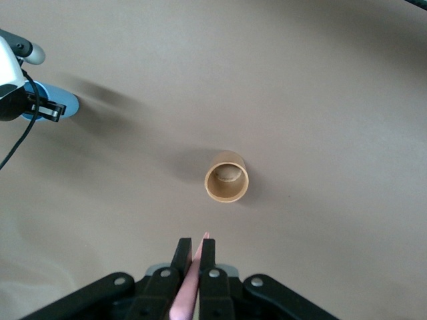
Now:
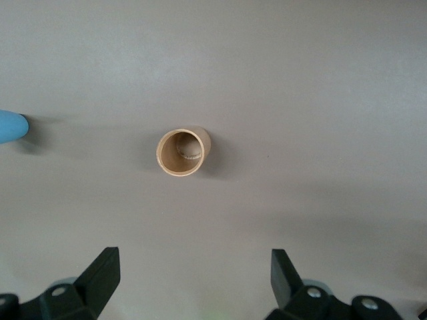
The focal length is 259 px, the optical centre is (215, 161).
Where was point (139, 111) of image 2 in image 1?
[188, 125]
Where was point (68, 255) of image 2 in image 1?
[80, 233]
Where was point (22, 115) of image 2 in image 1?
[75, 96]
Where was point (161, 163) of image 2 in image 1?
[206, 186]
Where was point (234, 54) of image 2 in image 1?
[289, 102]
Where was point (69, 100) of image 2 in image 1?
[125, 96]
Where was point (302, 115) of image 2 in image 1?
[329, 170]
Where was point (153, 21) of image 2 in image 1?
[226, 51]
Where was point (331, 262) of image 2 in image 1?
[314, 297]
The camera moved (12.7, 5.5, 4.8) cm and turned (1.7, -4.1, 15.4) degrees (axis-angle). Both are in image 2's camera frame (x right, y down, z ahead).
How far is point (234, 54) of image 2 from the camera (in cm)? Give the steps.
In image 1: (289, 102)
Lens distortion: small
Without the rotation = (289, 102) rotated by (-1.7, 4.1, -15.4) degrees = (291, 89)
Disparity in x = 291 − 234 = 57 px
Pixels from centre = 291 − 215 = 76 px
Depth = (focal length × move right − pixels from centre × move ahead) ÷ disparity = (259 × 12.7 − 76 × 4.8) ÷ 57 = (3289.3 − 364.8) ÷ 57 = 2924.5 ÷ 57 = 51.3 cm
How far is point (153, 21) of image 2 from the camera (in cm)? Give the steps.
In image 1: (226, 51)
Lens distortion: small
Without the rotation = (226, 51) rotated by (-1.7, 4.1, -15.4) degrees = (216, 58)
Disparity in x = 216 − 153 = 63 px
Pixels from centre = 216 − 215 = 1 px
Depth = (focal length × move right − pixels from centre × move ahead) ÷ disparity = (259 × 12.7 − 1 × 4.8) ÷ 63 = (3289.3 − 4.8) ÷ 63 = 3284.5 ÷ 63 = 52.1 cm
